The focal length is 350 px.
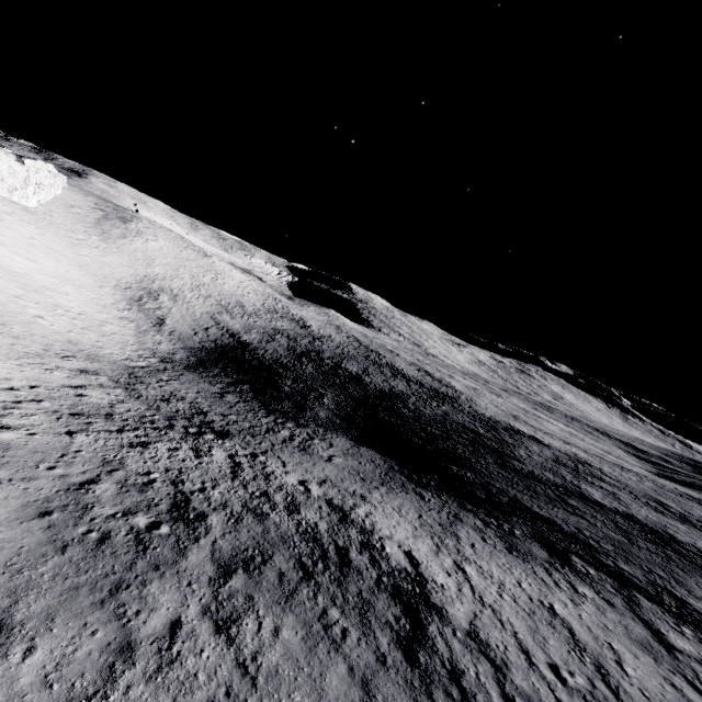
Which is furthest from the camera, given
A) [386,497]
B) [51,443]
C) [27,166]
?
[27,166]

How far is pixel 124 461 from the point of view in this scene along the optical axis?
665 inches

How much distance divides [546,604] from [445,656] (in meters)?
8.51

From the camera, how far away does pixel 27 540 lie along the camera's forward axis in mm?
9828

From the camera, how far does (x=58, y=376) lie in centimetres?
2652

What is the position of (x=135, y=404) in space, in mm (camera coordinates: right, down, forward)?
(-17059, 4211, 27781)

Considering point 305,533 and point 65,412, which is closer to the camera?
point 305,533

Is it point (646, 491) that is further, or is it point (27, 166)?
point (27, 166)

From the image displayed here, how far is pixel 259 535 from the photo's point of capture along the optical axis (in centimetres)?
1452

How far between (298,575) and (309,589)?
0.76 m

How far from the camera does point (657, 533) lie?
33281 mm

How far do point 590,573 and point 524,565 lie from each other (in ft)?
16.8

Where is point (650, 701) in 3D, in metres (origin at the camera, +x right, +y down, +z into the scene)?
(10.50, 12.26, 12.28)

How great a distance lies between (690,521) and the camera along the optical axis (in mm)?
41438

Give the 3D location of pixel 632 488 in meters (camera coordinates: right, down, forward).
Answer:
(39.78, 19.46, 49.62)

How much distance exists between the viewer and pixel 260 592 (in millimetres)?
11195

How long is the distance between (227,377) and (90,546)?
40.6 meters

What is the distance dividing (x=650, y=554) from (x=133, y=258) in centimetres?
9049

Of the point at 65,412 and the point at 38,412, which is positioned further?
the point at 65,412

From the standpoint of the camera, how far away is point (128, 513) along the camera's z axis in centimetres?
1280

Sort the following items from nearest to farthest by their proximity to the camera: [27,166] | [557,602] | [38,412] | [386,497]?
[557,602] → [38,412] → [386,497] → [27,166]

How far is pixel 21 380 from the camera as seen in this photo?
22.5 m

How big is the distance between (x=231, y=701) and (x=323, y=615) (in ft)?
13.1
